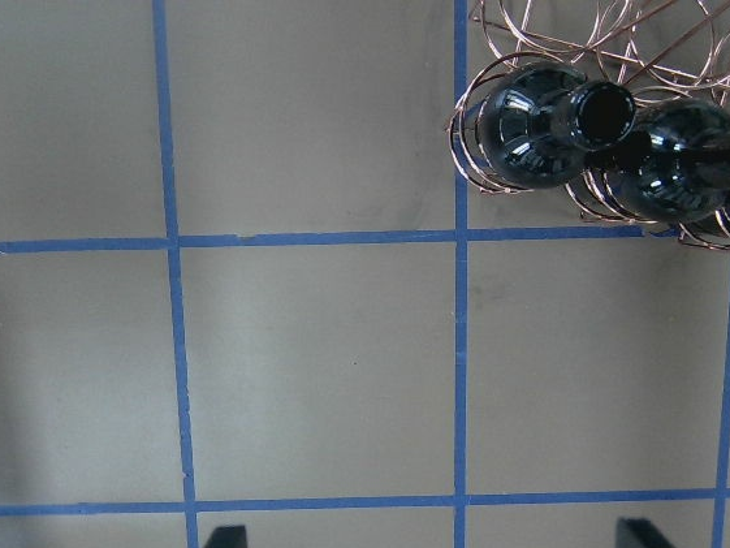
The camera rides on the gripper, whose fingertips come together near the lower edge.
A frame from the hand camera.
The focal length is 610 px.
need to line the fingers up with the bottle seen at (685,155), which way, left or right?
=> Right.
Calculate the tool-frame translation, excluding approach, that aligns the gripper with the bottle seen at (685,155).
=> Right 15.0 cm; up 12.3 cm.
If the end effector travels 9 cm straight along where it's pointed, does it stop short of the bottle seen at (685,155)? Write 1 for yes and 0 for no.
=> 1
